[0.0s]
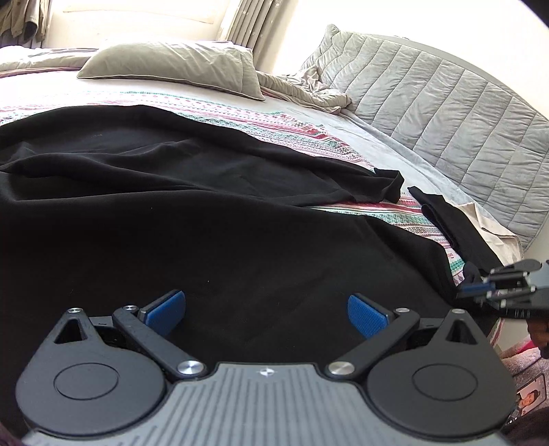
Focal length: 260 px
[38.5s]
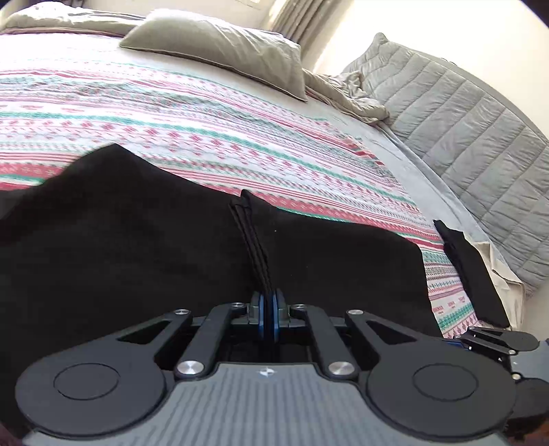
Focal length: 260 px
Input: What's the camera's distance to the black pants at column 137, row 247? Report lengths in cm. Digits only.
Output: 15.2
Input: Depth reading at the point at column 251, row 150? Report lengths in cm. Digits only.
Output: 33.7
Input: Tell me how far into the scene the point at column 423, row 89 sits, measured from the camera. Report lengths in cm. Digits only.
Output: 103.1
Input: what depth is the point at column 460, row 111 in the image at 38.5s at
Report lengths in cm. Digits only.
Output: 87.1
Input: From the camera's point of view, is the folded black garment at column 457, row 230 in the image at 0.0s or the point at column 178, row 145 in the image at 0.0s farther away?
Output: folded black garment at column 457, row 230 in the image at 0.0s
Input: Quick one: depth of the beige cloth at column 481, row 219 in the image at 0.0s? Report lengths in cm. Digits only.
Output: 64.6
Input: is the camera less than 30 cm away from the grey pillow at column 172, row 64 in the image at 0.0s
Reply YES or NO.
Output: NO
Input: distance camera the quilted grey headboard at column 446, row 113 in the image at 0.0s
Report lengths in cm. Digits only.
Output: 83.7
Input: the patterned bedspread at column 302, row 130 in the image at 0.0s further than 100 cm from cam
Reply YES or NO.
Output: NO
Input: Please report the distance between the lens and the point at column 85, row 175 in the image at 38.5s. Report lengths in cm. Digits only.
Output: 14.7
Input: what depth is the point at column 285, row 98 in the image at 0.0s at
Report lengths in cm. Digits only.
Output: 106.0
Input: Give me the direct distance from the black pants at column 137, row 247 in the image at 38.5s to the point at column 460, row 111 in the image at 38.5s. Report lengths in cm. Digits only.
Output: 139.5
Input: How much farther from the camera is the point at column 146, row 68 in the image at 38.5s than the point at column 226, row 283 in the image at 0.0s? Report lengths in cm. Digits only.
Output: 25.9
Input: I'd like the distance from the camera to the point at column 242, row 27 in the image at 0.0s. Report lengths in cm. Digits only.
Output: 178.3
